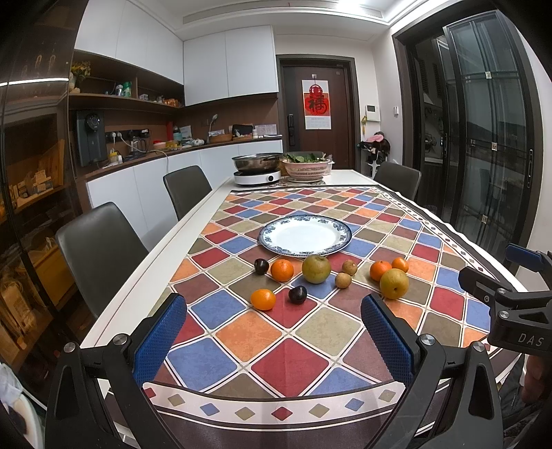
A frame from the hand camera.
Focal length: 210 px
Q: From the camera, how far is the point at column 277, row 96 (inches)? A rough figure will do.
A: 80 inches
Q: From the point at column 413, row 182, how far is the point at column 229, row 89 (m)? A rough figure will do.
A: 1.92 metres
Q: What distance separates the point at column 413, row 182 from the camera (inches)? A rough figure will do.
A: 31 inches
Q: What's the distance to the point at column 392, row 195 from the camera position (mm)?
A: 787 millimetres
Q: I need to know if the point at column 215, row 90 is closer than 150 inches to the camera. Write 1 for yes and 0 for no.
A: 1
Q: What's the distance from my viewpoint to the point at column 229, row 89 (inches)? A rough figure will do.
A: 70 inches
